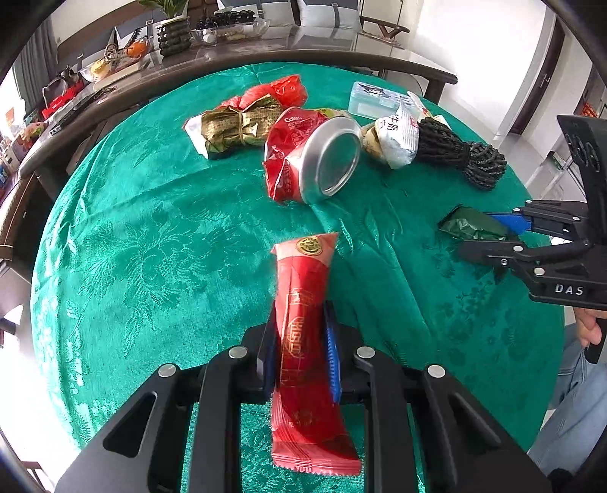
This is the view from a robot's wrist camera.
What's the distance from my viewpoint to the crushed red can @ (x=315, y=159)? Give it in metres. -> 0.124
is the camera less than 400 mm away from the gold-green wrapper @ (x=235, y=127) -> yes
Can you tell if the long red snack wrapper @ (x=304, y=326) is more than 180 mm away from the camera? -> no
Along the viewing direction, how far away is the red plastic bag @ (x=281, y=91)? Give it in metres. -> 0.184
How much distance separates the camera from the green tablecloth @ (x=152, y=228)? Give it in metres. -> 0.150
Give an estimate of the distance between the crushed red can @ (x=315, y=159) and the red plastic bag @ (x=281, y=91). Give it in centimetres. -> 12.2
